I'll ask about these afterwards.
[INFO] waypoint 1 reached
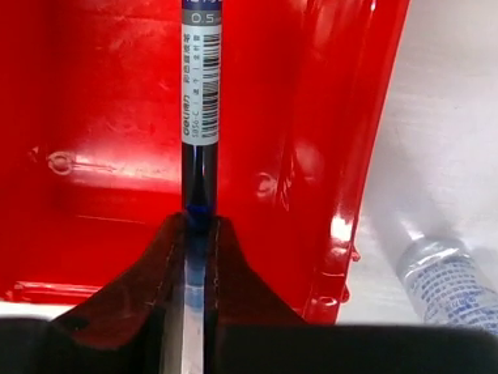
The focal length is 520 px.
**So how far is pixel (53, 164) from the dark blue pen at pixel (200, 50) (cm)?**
10.8 centimeters

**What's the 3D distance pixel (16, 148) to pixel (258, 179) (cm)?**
9.4 centimeters

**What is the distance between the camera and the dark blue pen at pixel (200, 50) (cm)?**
12.1 centimeters

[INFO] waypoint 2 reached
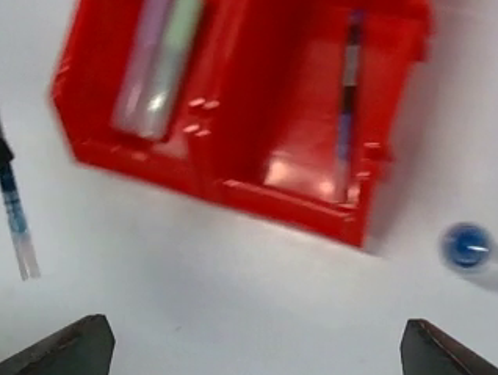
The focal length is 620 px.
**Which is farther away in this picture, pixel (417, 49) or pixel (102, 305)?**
Pixel (102, 305)

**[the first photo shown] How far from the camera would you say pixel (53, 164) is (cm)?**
20.2 centimeters

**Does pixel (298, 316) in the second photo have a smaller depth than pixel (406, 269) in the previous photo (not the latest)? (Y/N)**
N

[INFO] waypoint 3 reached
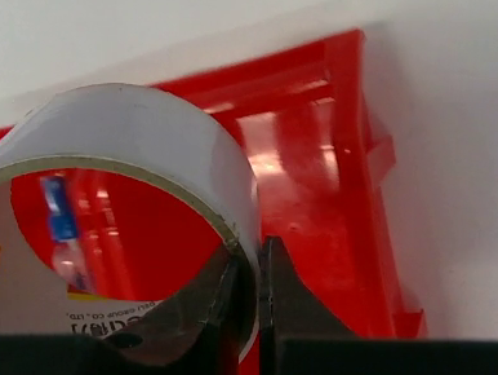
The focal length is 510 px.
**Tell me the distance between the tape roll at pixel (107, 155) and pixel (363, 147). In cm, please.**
10.3 centimeters

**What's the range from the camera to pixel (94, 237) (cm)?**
23.0 centimeters

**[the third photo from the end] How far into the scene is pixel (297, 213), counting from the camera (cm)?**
18.1 centimeters

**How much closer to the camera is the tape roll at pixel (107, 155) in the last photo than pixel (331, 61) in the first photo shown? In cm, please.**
4.2 centimeters

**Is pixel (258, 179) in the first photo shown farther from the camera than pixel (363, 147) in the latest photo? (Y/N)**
Y

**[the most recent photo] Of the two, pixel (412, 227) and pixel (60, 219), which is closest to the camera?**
Pixel (412, 227)

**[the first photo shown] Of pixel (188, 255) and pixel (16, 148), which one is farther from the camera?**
Pixel (16, 148)

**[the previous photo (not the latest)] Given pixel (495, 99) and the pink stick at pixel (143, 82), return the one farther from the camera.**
The pink stick at pixel (143, 82)

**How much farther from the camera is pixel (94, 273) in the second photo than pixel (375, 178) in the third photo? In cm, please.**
31.7 centimeters

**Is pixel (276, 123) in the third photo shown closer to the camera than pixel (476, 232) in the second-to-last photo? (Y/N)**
Y

